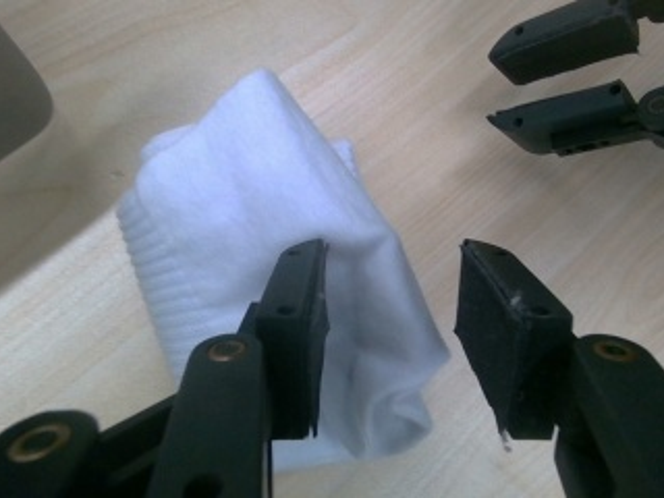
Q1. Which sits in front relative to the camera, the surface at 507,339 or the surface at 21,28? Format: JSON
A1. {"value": "surface at 507,339"}

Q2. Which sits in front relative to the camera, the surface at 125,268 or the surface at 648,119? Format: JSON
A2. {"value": "surface at 648,119"}

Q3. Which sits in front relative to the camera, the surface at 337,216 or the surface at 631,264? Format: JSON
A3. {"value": "surface at 337,216"}

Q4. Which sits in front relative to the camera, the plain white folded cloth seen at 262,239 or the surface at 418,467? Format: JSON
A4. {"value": "plain white folded cloth seen at 262,239"}

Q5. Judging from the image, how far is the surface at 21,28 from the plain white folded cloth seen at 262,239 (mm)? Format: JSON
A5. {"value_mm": 118}

